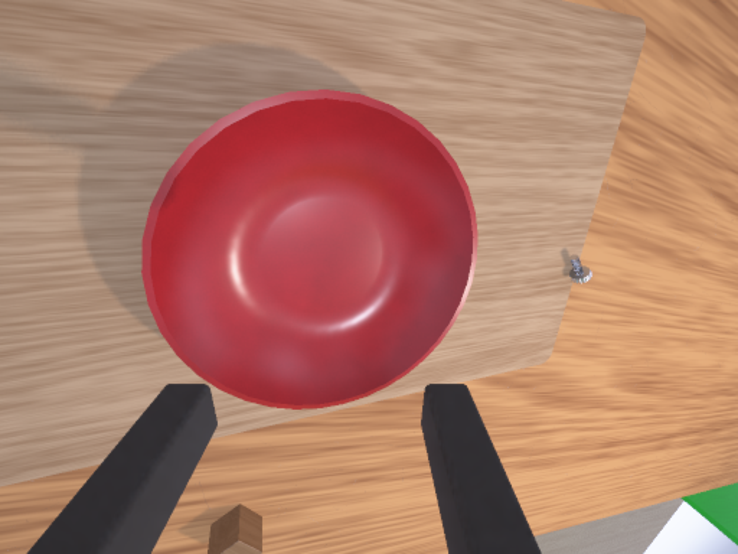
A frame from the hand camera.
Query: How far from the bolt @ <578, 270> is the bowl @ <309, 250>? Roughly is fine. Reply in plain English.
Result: approx 20 cm
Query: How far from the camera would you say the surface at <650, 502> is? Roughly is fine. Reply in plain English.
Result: The depth is 51 cm.
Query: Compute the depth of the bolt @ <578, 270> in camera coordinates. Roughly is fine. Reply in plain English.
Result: Its depth is about 24 cm.
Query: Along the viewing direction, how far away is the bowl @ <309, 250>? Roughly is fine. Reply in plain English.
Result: 17 cm.
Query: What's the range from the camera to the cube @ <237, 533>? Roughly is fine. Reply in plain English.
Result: It's about 21 cm away.
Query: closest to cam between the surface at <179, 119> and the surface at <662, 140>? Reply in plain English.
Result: The closer one is the surface at <179, 119>.
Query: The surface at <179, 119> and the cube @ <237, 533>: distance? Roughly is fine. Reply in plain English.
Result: My estimate is 25 cm.
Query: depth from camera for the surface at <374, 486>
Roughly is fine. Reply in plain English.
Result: The depth is 27 cm.
